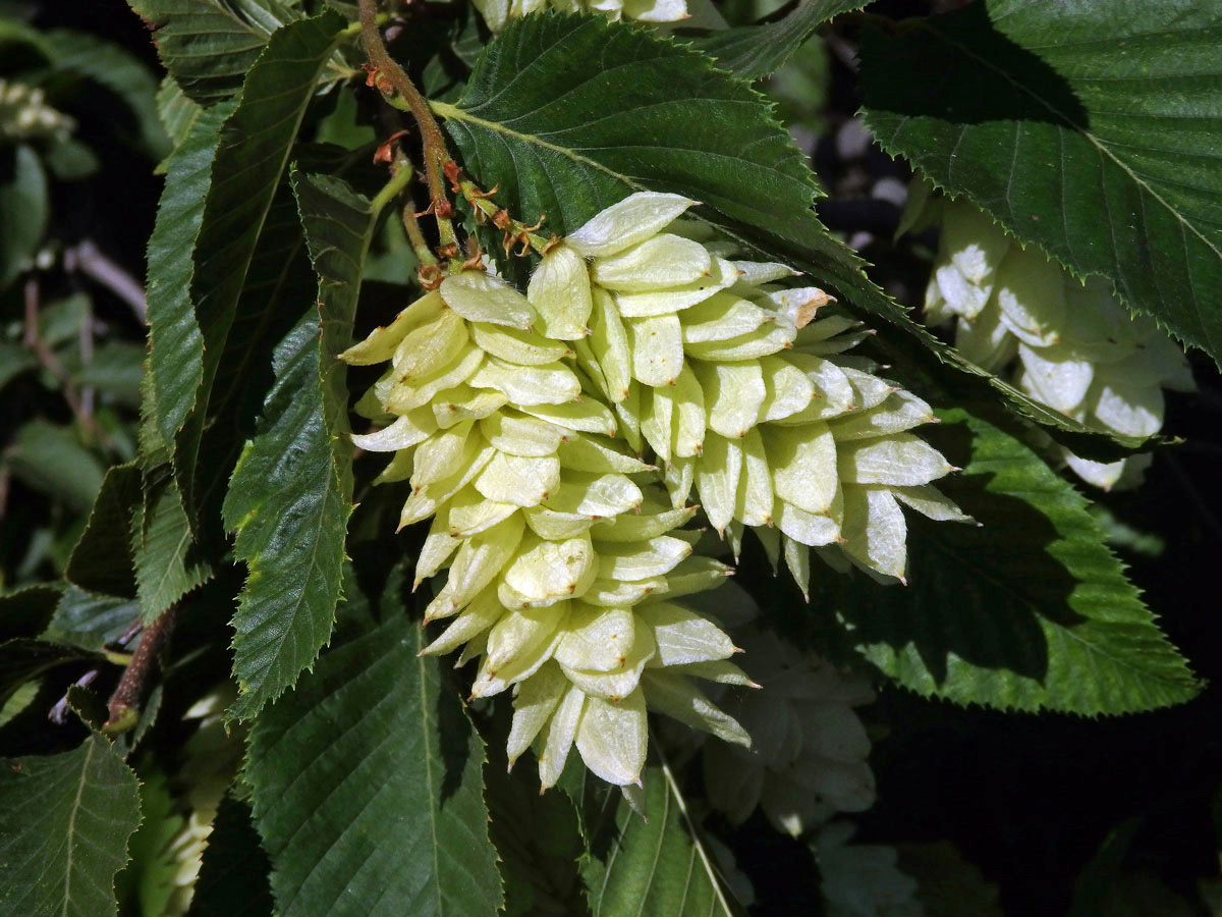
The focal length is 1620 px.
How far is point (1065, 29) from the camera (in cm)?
18.6
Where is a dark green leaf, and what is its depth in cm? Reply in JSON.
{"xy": [682, 143], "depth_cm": 15.9}
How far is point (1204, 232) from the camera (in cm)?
17.1
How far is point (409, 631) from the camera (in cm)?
18.3
